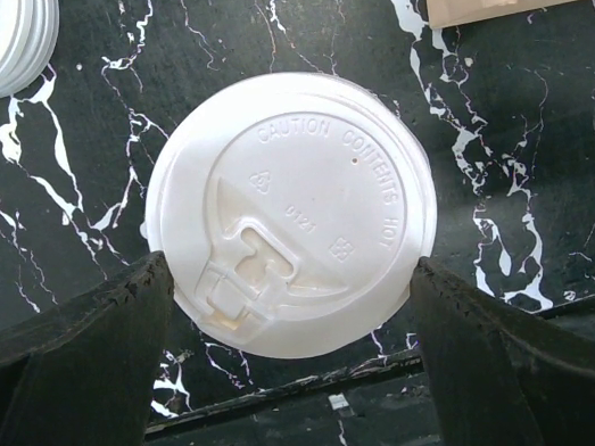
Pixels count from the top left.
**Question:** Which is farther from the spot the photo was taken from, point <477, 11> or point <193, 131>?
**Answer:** point <477, 11>

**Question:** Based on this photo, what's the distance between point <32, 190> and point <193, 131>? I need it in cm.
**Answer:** roughly 17.6 cm

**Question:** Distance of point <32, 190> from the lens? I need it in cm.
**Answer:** roughly 27.0 cm

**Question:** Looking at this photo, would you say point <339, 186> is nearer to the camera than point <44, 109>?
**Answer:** yes

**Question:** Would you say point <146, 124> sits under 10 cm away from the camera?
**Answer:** no

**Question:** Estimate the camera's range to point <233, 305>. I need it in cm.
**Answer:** roughly 14.4 cm

